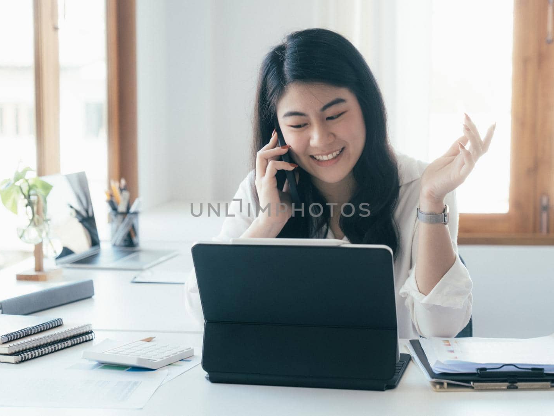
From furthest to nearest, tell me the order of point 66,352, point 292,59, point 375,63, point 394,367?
point 375,63, point 292,59, point 66,352, point 394,367

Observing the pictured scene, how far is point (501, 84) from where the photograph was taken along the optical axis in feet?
8.87

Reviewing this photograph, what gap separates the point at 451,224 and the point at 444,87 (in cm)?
145

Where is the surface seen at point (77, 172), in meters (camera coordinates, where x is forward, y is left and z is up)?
(2.14, 0.68, 0.12)

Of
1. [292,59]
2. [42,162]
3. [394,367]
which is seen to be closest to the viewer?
[394,367]

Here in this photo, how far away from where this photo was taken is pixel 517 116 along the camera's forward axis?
2.69 metres

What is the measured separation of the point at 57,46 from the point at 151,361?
150cm

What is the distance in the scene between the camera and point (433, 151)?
2750 mm

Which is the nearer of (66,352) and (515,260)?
(66,352)

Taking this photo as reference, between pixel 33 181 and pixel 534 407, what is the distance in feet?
4.71

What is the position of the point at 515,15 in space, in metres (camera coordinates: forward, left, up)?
(2.65, -1.01, 0.81)

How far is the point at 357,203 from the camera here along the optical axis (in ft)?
5.09

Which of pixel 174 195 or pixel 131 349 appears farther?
pixel 174 195

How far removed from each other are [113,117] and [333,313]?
79.5 inches

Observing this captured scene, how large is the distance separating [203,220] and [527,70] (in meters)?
1.51

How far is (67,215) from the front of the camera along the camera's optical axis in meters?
2.02

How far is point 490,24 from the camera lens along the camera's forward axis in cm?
269

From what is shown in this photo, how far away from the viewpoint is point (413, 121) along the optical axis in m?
2.63

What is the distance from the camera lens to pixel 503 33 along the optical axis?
2.68 m

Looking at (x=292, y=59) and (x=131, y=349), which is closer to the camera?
(x=131, y=349)

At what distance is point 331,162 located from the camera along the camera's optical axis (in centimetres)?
148

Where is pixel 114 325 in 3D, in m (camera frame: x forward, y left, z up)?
(1.33, 0.34, -0.25)

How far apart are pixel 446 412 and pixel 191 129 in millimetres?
2221
